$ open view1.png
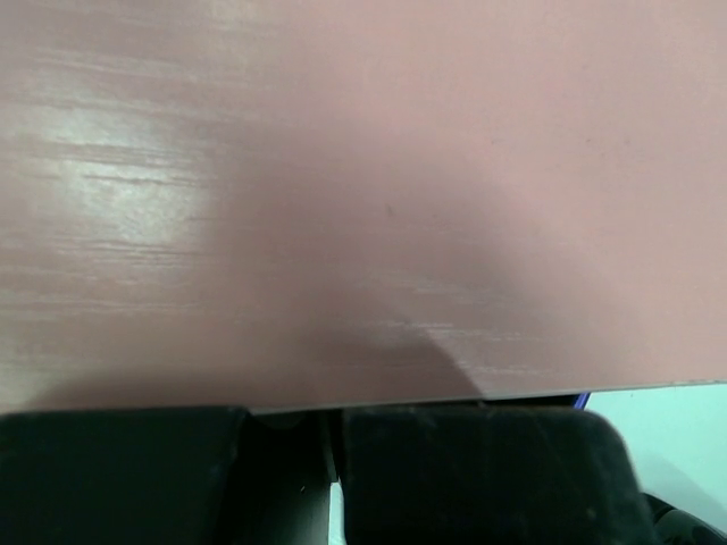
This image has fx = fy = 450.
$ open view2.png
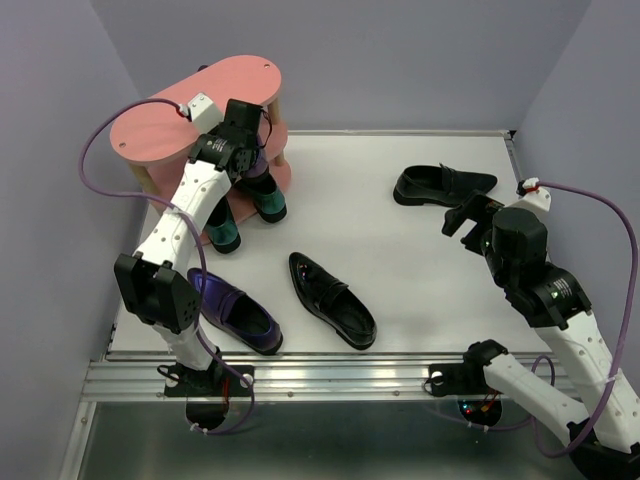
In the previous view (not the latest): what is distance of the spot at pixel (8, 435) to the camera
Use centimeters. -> 3.2
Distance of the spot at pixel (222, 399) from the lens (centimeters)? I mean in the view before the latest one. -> 6.9
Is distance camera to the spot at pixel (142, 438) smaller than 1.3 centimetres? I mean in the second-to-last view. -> nope
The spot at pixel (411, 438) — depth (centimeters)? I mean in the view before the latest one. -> 3.2
